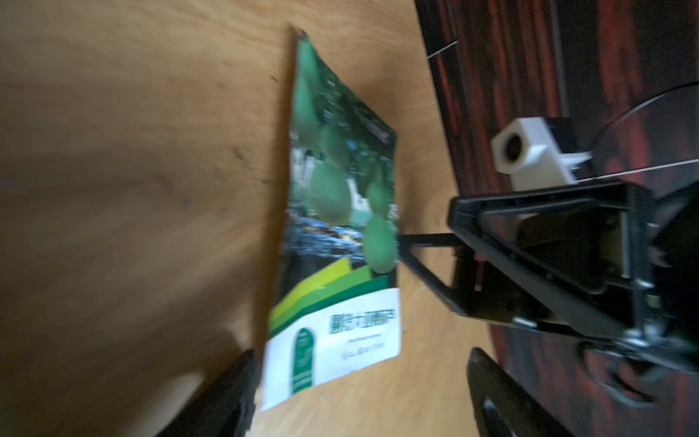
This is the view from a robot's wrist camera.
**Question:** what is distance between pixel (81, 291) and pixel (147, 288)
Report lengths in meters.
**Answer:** 0.014

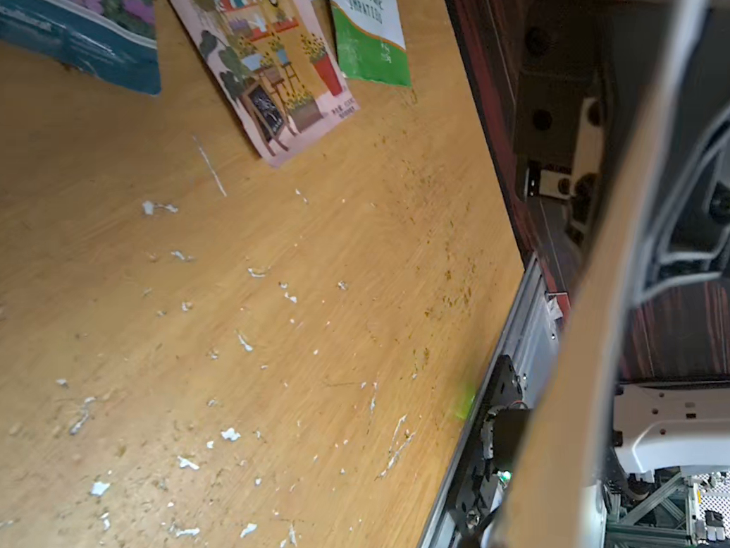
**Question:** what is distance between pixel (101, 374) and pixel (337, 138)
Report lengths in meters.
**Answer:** 0.222

